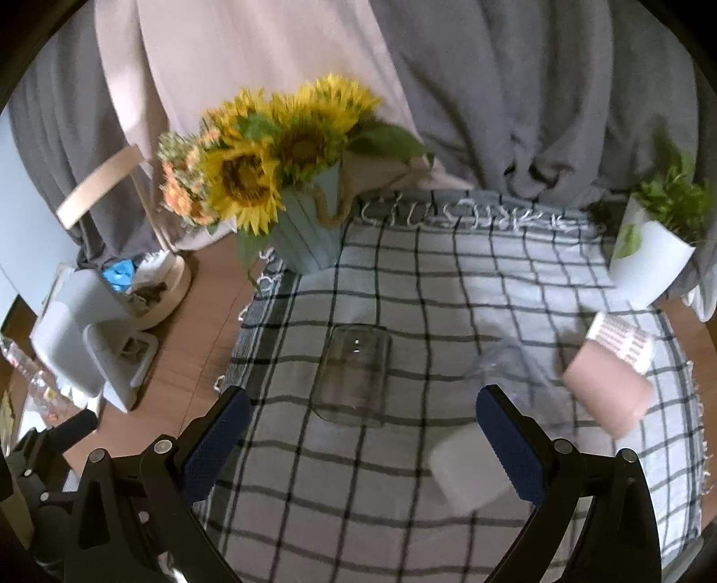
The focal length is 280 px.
The distance between the lens and point (171, 393) is 31.3 centimeters.
Of point (322, 322) and point (522, 509), nearest the camera position is point (522, 509).
The segment joining point (171, 393) and point (522, 509) has a length of 45.3 centimeters.
Along the camera's viewing axis, point (408, 323) is 33.3 centimeters out.
Looking through the camera, point (373, 515) is about 20.1 centimeters away.
Looking through the camera, point (412, 412) is about 26.3 centimeters away.
